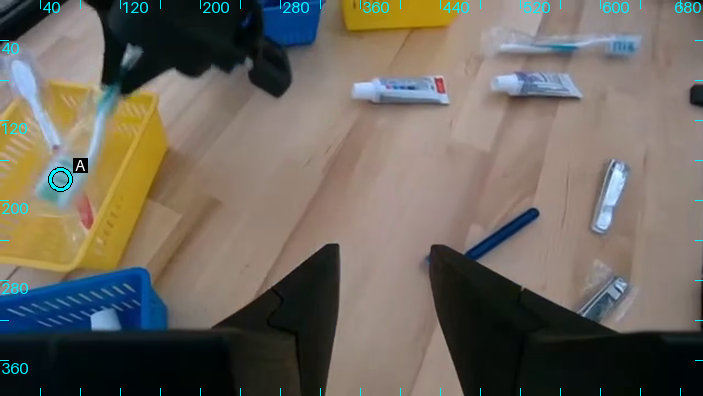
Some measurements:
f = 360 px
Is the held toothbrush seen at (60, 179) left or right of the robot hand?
Left
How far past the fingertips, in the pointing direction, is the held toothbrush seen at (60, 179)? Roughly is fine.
0.16 metres
